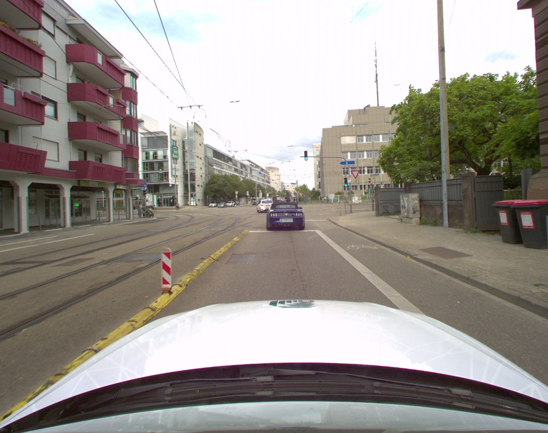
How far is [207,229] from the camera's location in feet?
48.9

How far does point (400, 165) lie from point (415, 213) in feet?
29.7

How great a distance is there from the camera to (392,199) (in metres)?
17.6

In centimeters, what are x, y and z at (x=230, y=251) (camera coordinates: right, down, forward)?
(-125, 100, 828)

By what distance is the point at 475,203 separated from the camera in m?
8.78

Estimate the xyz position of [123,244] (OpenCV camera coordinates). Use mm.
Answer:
(-5776, 1013, 11084)

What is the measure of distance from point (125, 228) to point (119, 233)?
3807 millimetres

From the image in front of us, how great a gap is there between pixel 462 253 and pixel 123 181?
25.7 meters

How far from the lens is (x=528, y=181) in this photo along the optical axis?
6.65 metres

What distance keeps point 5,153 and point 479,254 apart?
20.1 metres

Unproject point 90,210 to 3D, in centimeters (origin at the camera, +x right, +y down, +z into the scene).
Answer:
(-1807, -69, 2823)

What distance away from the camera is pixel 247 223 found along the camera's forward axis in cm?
1760

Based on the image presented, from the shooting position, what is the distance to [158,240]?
11.4 metres

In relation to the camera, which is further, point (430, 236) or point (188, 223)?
point (188, 223)

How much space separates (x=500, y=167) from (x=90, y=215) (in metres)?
41.9

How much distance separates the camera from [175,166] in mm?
79260

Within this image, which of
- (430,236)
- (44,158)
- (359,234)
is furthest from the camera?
(44,158)

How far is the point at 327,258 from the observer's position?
6.94 metres

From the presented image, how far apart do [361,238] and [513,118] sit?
748 cm

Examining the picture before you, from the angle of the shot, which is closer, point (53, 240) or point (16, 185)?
point (53, 240)

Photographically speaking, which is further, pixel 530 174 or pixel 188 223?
pixel 188 223

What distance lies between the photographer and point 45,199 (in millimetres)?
22930

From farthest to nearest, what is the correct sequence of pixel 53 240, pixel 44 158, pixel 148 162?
pixel 148 162 → pixel 44 158 → pixel 53 240
